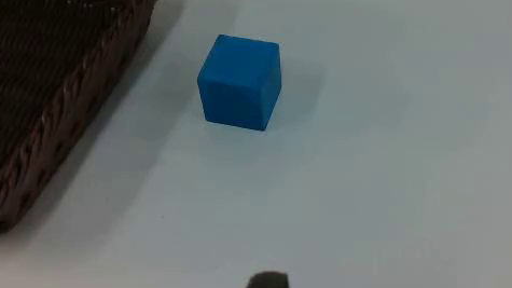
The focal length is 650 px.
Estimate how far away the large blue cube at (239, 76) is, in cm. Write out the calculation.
Physical span ≈ 6.8 cm
Opposite edges: (232, 125), (246, 38)
Span in the image = √((246 - 232)² + (125 - 38)²) = 88 px
Distance from the camera = focal length × physical span / span in the image = 650 × 6.8 / 88 = 50.2 cm
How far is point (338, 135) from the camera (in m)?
0.51
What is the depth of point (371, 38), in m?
0.58
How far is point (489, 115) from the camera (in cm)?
51.7
